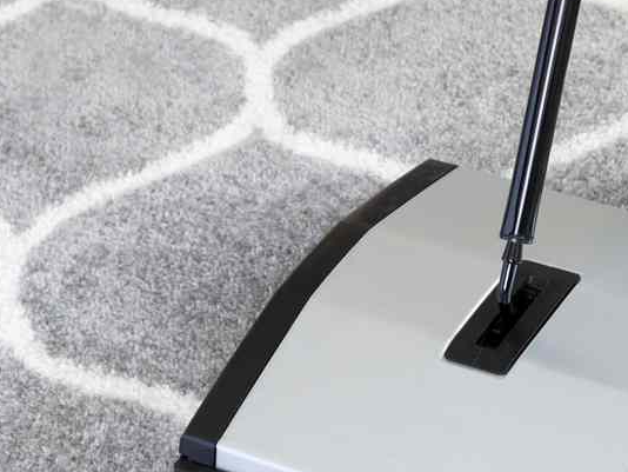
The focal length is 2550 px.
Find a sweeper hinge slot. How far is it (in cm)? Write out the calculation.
Position in the image: (512, 320)
Edge pixels: (453, 363), (568, 271)
Apparent size = √((568 - 453)² + (363 - 271)²) = 147 px
Actual size ≈ 7.7 cm
Distance from the camera = focal length × actual size / apparent size = 2550 × 7.7 / 147 = 133.6 cm
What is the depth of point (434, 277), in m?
1.354
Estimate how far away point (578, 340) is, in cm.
132.3
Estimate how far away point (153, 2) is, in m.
1.691
